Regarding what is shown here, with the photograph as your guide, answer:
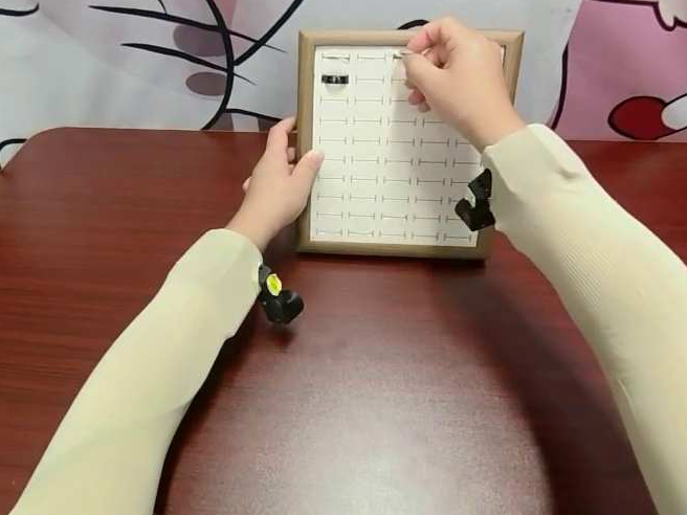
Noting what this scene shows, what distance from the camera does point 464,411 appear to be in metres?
0.410

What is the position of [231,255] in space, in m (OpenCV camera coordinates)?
(-0.088, -0.002, 0.378)

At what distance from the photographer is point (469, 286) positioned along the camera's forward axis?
50.4cm

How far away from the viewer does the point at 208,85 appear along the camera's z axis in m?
0.621

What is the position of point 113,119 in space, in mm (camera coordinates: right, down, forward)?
(-331, -221, 669)

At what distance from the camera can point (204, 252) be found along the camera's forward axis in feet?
1.232

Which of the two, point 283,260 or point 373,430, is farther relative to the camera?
point 283,260

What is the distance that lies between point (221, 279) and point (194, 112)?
1.291 ft

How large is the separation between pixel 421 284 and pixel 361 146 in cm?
16.5

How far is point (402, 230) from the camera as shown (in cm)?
49.7

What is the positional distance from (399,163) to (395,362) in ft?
0.675

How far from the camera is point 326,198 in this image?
488mm

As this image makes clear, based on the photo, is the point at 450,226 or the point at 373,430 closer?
the point at 373,430

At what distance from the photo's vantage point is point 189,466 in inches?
14.61

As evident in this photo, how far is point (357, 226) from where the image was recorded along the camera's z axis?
1.632 ft

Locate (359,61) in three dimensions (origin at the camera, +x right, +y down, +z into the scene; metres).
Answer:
(0.015, -0.199, 0.439)

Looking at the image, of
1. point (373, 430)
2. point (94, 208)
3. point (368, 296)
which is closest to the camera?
point (373, 430)

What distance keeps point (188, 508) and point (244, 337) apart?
6.06 inches

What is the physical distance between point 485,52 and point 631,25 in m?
0.313

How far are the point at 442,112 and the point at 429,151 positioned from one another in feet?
0.284

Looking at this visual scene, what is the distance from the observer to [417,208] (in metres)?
0.489

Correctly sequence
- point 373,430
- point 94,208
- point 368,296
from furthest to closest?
point 94,208 → point 368,296 → point 373,430
